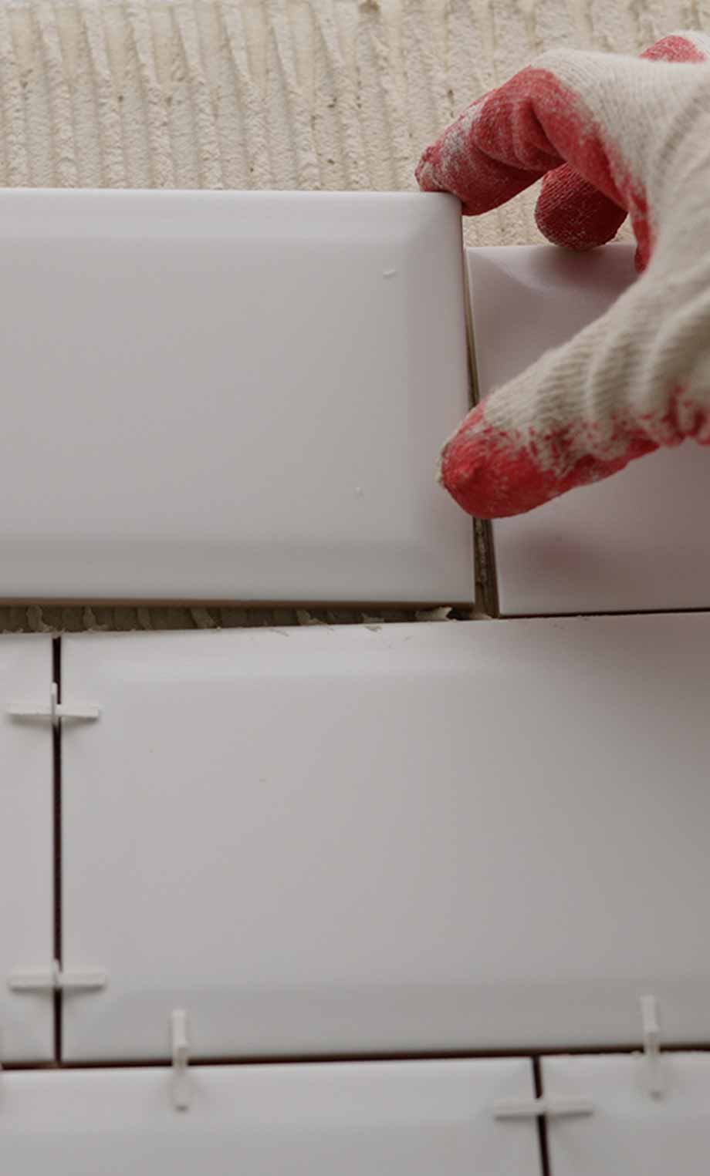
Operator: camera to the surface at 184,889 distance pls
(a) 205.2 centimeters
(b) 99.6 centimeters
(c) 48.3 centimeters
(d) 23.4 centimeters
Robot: c
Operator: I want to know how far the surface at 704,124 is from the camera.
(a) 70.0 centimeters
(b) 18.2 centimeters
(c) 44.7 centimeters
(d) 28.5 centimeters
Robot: c
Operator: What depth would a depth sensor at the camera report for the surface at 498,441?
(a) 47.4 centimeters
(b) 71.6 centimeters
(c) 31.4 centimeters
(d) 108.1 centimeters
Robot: a
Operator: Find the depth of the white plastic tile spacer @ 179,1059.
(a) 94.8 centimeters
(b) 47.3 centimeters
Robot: b
